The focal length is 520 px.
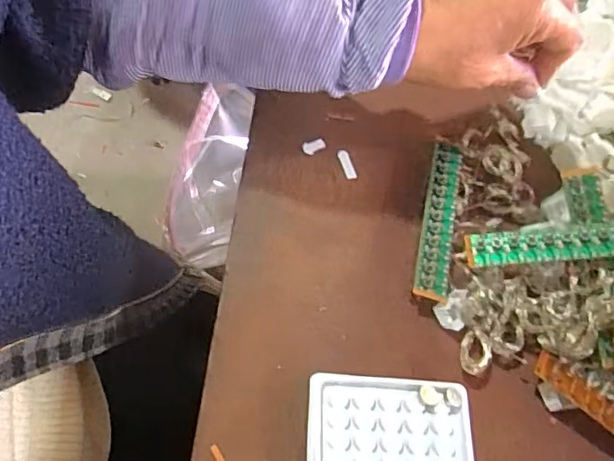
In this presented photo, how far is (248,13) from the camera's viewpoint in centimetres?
27.8

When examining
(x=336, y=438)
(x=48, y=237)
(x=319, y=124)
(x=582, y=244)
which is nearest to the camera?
(x=48, y=237)

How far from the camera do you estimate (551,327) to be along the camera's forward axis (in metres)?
0.35

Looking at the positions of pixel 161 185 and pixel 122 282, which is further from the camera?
pixel 161 185

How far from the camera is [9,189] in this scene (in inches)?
8.82

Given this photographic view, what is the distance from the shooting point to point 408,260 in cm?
37.8

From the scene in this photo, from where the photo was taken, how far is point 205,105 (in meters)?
0.83

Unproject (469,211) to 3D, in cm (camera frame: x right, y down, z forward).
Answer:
(11.5, -1.4, 38.7)

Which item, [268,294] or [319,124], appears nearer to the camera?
[268,294]

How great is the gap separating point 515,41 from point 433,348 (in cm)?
19.6

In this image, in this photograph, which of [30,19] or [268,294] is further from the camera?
[268,294]

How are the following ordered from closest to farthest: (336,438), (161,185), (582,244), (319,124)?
1. (336,438)
2. (582,244)
3. (319,124)
4. (161,185)

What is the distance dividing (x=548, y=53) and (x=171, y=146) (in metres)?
0.97

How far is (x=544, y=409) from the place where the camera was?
1.179ft

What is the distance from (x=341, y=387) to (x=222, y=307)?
92 mm

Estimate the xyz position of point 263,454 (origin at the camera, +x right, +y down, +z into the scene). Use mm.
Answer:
(-27, 135, 313)

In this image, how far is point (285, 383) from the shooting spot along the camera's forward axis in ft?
1.09

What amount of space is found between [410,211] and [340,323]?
0.337ft

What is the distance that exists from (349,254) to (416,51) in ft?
0.46

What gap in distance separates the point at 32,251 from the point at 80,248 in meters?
0.05

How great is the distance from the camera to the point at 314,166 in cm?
39.1

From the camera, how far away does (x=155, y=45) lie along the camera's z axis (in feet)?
0.95

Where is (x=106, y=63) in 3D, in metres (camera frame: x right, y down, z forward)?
(-0.122, -0.101, 0.301)
